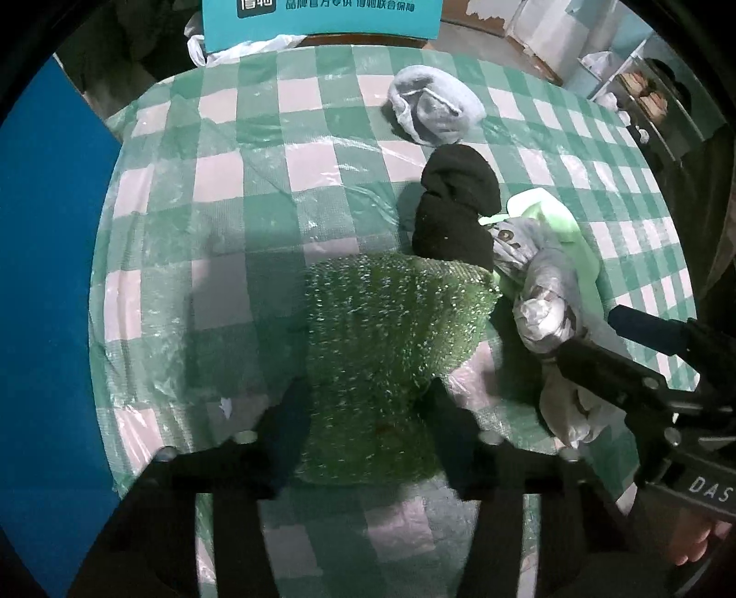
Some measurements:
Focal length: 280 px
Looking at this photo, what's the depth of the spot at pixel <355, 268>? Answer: ~10.4 cm
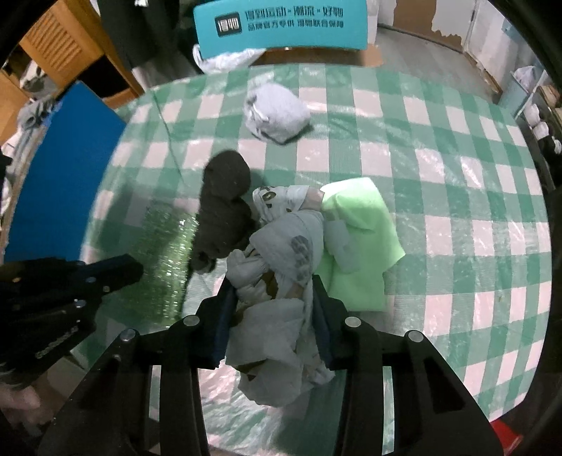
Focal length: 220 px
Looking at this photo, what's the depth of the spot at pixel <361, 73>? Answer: ~18.4 cm
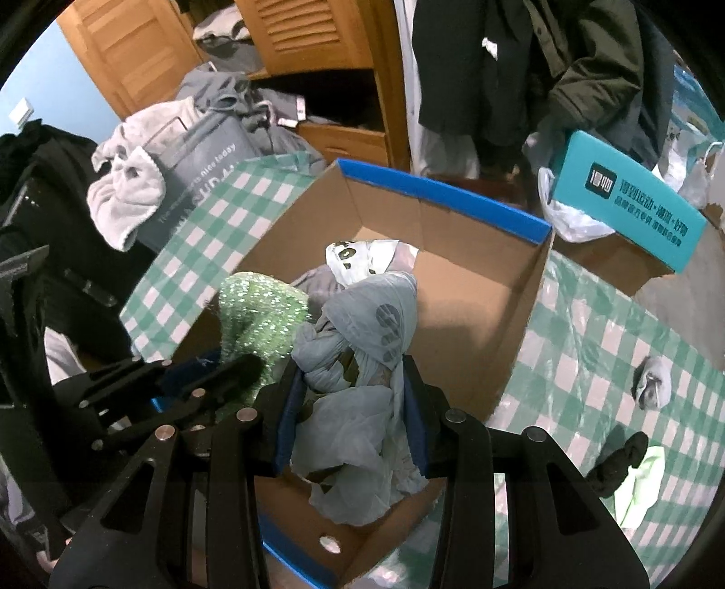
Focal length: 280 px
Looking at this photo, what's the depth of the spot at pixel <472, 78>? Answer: ~34.7 cm
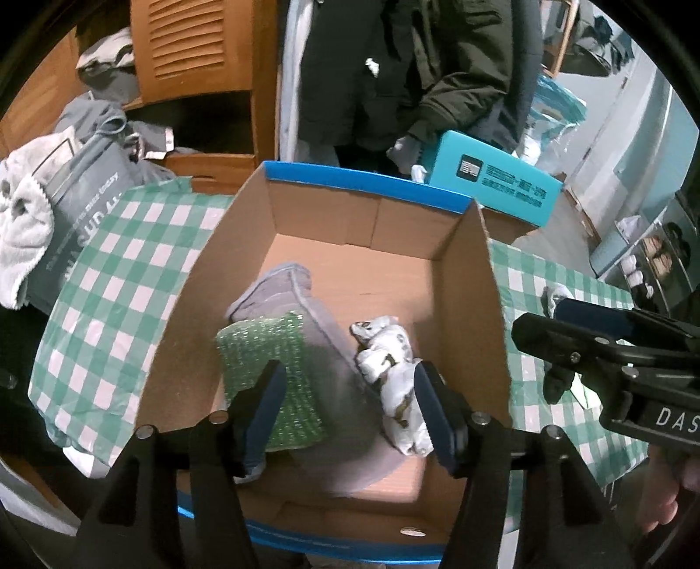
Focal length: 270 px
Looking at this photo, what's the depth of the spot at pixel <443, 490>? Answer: ~17.0 cm
